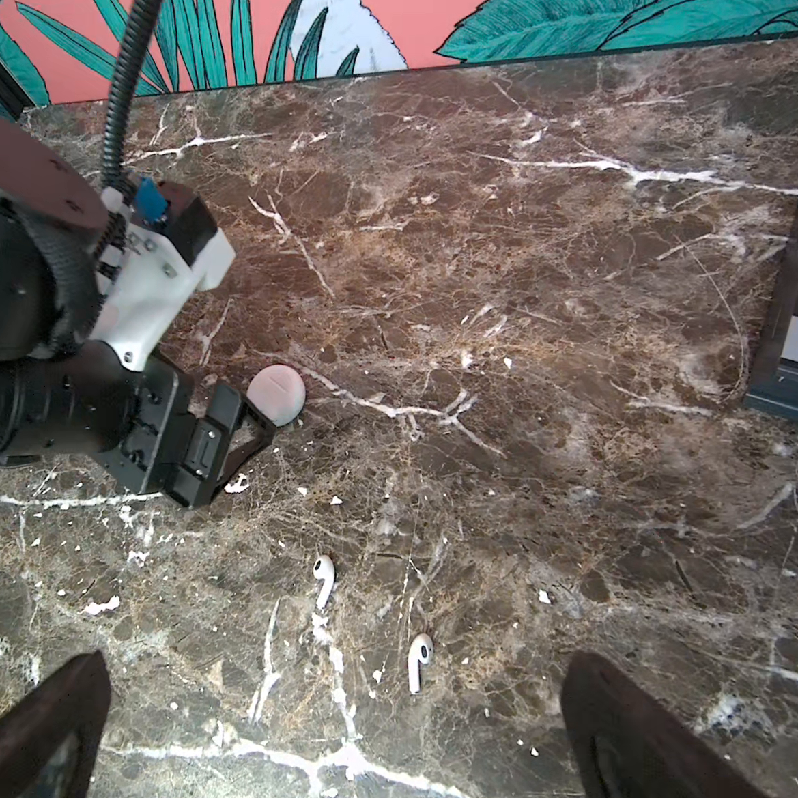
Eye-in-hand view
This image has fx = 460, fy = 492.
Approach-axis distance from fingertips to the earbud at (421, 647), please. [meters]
0.136 meters
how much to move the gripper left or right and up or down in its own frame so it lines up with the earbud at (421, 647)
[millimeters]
59 millimeters to the right / 166 millimeters down
